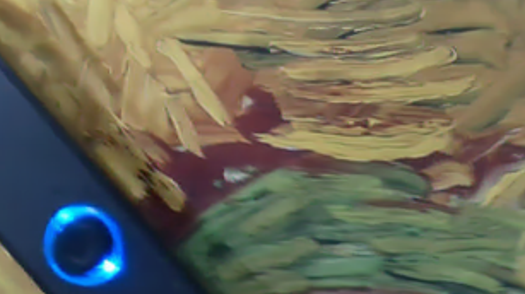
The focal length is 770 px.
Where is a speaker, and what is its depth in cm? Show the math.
Pixel: (7, 158)
Edges: (15, 258), (107, 178)
Size in pixels = √((107 - 15)² + (258 - 178)²) = 122 px
Real size ≈ 5.6 cm
Distance from the camera = focal length · real size / size in pixels = 770 · 5.6 / 122 = 35.3 cm
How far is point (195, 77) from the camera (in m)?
0.417
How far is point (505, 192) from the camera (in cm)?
42.1
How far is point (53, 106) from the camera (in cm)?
41.4
